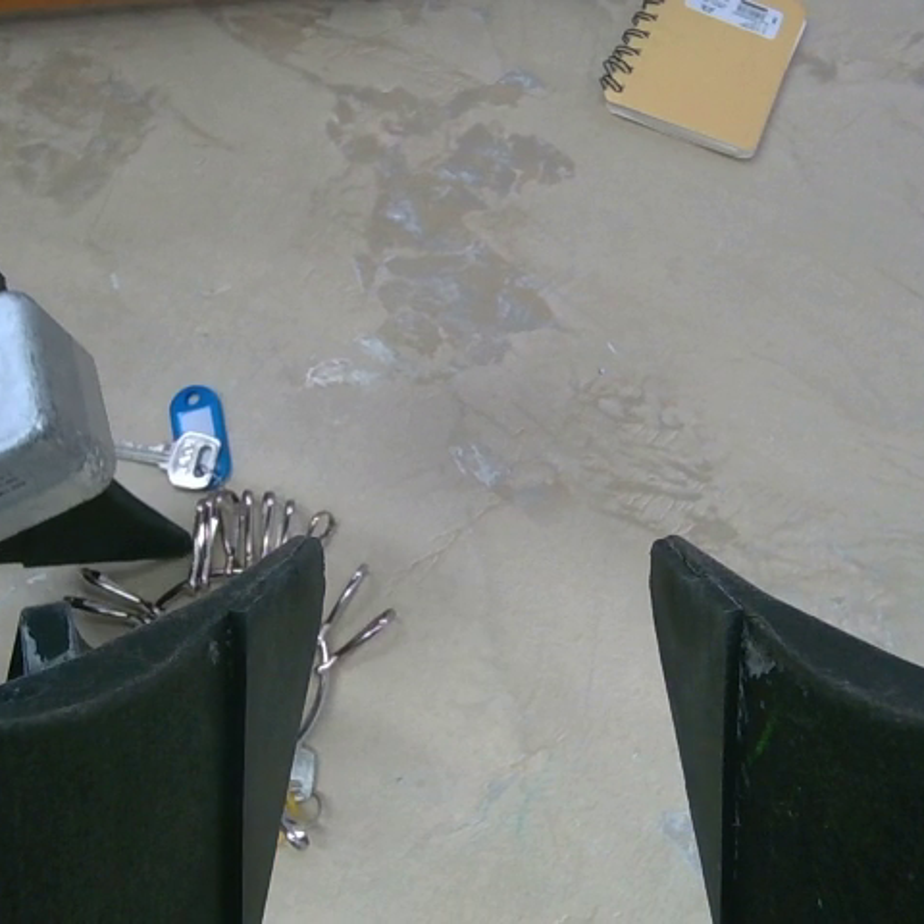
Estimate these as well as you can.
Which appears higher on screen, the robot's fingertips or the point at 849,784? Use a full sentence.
In the photo, the robot's fingertips appear higher than the point at 849,784.
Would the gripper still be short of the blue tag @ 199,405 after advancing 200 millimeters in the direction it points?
no
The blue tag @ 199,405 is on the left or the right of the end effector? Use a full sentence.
The blue tag @ 199,405 lies to the gripper's left.
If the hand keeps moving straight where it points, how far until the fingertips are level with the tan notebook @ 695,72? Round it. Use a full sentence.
The forward offset of the tan notebook @ 695,72 from the gripper's fingertips along the approach axis is 32 centimeters.
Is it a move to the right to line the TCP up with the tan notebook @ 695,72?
yes
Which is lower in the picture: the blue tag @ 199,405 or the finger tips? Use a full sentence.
In the picture, the finger tips appear lower than the blue tag @ 199,405.
